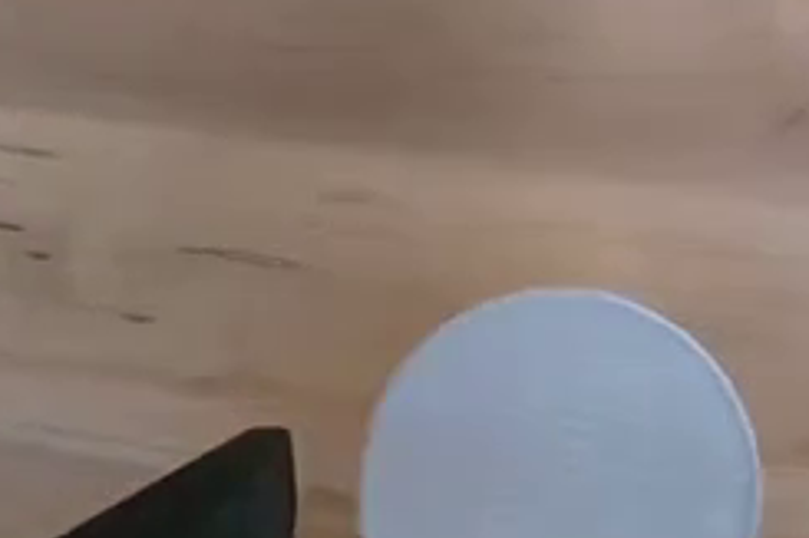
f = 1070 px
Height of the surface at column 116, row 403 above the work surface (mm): 0
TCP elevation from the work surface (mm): 75
